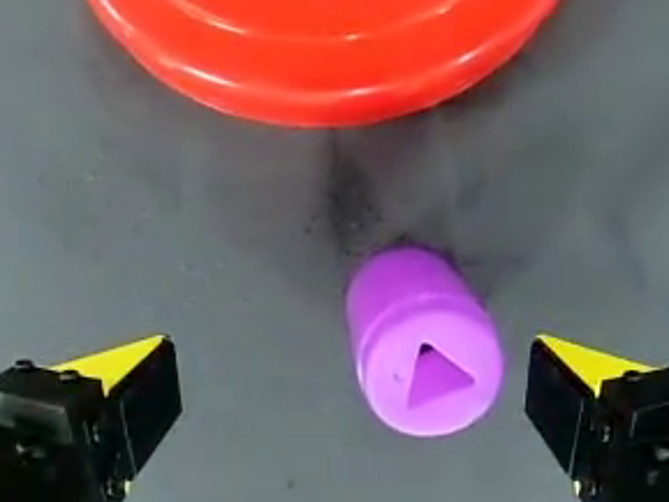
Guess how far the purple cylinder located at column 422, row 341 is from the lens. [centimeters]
I'd say 9.1 cm.

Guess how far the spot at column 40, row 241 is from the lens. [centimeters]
I'd say 14.8 cm.

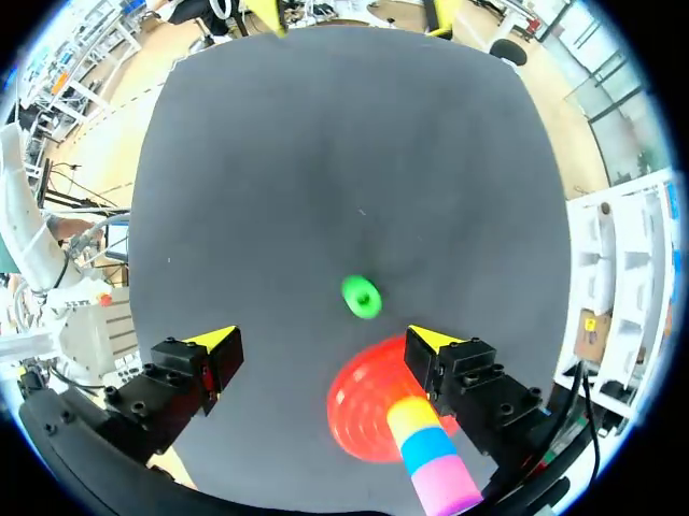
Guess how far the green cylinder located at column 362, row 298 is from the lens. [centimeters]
I'd say 15.8 cm.

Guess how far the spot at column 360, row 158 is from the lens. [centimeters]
I'd say 21.6 cm.

